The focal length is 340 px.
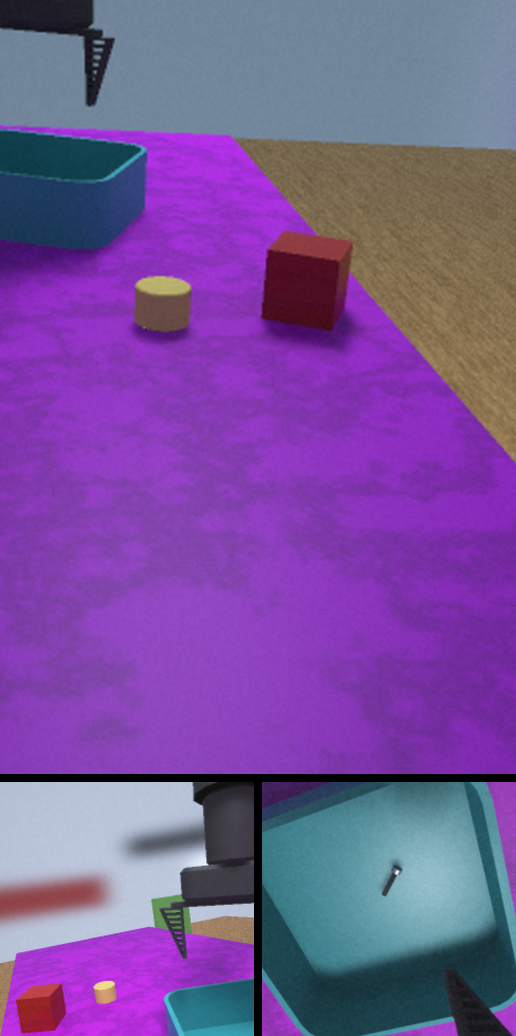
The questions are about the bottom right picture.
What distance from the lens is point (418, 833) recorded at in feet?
0.779

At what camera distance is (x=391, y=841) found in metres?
0.241

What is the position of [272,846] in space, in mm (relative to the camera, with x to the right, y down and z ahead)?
(-85, -46, 245)

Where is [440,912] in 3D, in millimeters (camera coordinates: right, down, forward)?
(41, 3, 270)

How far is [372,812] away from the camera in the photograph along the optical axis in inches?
9.09

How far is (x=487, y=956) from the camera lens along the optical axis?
0.935 feet

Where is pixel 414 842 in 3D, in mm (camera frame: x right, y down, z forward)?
(18, -48, 241)

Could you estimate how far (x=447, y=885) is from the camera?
25.8 cm

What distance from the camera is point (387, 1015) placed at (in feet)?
0.890

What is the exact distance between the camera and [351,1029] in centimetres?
27.2

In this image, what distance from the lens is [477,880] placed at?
0.255m

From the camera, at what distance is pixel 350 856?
0.812 ft
